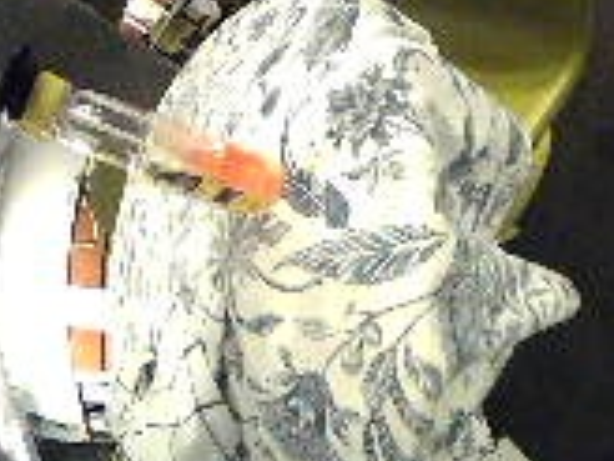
**Find the depth of point <507, 28>. Report lengths in centimeters.**
It's 34.8 centimetres away.

**How far is point <226, 88> from me, looking through this camera in centimeters?**
Looks like 39.4 centimetres.

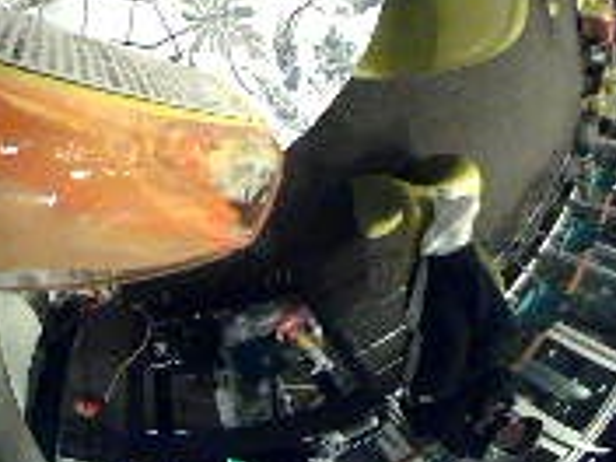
**Find the depth of point <365, 40>. Report lengths in centimeters.**
It's 32.0 centimetres away.

**How far is point <453, 19> from me, looking through this camera in centimeters?**
Looks like 47.3 centimetres.

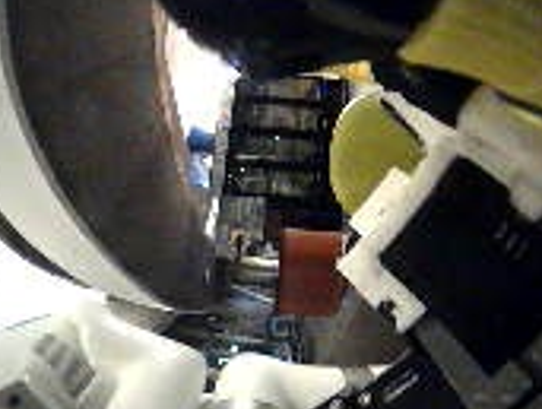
**Find the depth of point <77, 248>. Report lengths in centimeters.**
It's 186.7 centimetres away.

**How far is point <74, 84> from me, looking through this camera in centimeters?**
Looks like 130.9 centimetres.

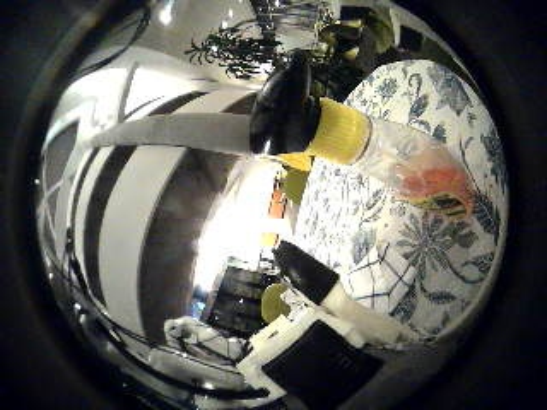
**Find the depth of point <385, 255>. Report lengths in centimeters.**
It's 16.5 centimetres away.

**How far is point <315, 181> from me, looking through this camera in centimeters?**
Looks like 65.5 centimetres.

